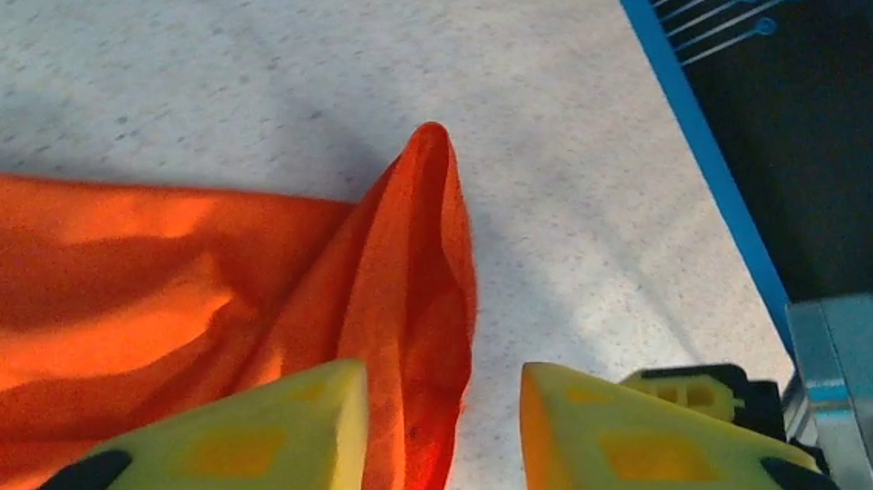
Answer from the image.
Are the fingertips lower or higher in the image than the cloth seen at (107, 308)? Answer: lower
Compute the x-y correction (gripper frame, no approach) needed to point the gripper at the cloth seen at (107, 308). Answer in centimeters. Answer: left: 14.2 cm and down: 9.3 cm
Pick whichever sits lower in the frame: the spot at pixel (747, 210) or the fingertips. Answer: the fingertips
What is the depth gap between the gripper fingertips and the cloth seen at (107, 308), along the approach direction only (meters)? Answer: 0.129 m
